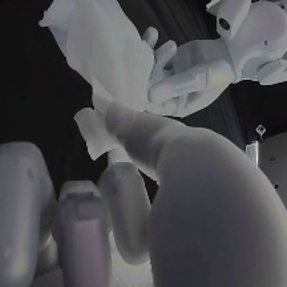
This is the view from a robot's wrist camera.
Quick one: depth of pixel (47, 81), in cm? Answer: About 55.7 centimetres.
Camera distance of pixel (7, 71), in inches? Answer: About 17.8 inches.
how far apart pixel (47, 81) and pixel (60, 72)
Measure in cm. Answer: About 6.6 centimetres.
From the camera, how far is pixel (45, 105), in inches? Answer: About 21.4 inches.
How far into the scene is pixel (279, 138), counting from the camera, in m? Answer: About 2.320 metres.
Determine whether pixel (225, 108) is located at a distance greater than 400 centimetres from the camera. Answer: No.
